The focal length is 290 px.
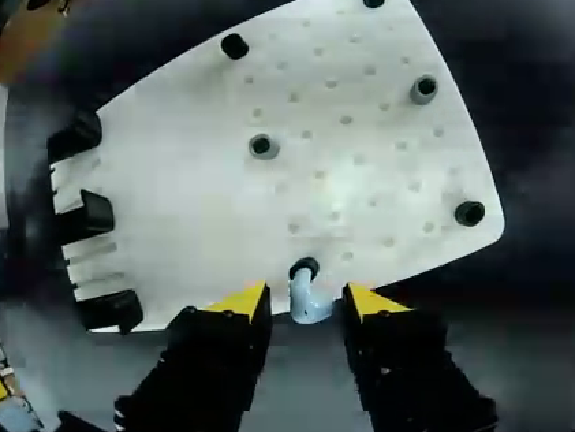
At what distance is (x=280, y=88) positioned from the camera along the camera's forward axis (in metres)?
0.137

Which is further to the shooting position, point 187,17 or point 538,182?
point 187,17

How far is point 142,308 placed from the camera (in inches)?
6.59

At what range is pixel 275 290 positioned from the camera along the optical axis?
0.470ft

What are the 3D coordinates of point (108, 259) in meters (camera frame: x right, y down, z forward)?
(-0.125, 0.033, 0.173)

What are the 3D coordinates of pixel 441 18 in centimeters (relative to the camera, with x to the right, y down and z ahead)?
(8.5, -10.9, 11.6)

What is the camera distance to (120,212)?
0.546 feet

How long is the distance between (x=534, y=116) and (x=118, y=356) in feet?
1.083

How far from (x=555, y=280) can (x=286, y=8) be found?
22.2cm

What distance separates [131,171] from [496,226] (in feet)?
0.682

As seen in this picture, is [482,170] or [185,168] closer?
[482,170]

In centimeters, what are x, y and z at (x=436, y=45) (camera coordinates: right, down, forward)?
(7.8, -8.9, 11.9)

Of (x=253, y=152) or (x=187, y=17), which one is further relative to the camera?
(x=187, y=17)

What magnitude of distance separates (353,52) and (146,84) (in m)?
0.130

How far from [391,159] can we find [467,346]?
11.1 cm

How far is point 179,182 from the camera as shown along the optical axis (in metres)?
0.153

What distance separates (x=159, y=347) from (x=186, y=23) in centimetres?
22.1

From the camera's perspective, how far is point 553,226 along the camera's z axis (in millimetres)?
108

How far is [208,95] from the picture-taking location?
0.147 metres

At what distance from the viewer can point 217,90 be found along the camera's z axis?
0.145 metres

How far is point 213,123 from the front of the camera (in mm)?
147
